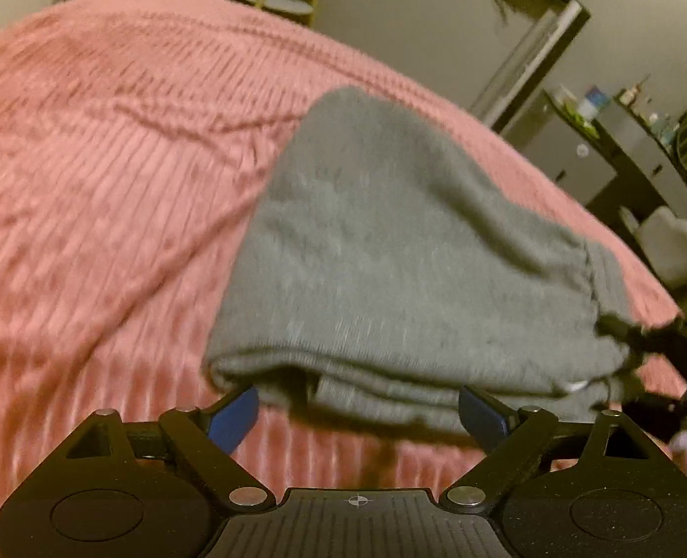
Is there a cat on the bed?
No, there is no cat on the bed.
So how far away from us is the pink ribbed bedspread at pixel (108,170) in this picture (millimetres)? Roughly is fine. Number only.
221
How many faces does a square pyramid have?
A square pyramid has five faces.
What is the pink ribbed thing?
A bedspread or blanket
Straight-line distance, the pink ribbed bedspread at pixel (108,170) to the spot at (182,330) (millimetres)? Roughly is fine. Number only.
143
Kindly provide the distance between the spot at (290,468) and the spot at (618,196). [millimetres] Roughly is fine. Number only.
1820
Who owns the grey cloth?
I can't tell from the photo who owns the grey cloth.
